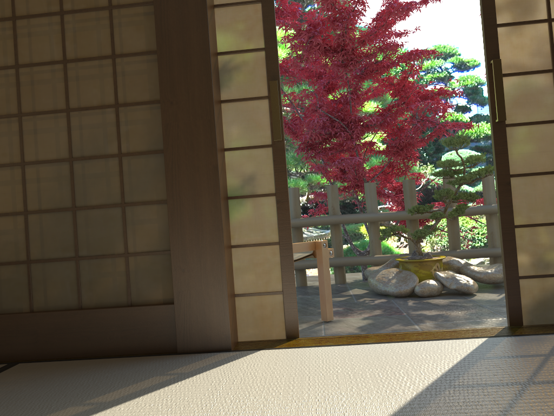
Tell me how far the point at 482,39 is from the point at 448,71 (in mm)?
747

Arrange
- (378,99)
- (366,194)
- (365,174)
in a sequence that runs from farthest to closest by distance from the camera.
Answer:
(378,99)
(365,174)
(366,194)

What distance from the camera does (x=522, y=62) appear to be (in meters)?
2.37

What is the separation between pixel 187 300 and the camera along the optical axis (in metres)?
2.27

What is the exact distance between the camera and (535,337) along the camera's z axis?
2.08 m

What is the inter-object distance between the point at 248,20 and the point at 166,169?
2.92ft

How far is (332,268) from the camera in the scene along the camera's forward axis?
855 centimetres

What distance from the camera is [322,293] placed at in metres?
3.20

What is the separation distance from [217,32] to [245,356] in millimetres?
1618

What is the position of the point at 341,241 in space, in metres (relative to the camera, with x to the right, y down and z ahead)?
(0.67, 0.35, 4.99)

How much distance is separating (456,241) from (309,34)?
2540 mm

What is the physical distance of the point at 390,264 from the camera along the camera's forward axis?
451 cm

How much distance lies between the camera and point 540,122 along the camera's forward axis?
7.72ft

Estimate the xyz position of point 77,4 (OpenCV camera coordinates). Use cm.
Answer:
(-101, -103, 244)

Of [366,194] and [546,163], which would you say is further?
[366,194]

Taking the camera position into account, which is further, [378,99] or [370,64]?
[378,99]

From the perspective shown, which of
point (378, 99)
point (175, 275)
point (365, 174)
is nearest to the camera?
point (175, 275)

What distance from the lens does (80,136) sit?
2424 millimetres

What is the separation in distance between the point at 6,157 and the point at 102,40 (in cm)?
78

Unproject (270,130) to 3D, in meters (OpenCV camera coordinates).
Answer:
(-0.03, -0.40, 2.46)

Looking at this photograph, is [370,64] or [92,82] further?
[370,64]

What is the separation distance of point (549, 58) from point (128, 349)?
2.51 metres

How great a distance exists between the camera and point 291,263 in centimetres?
243
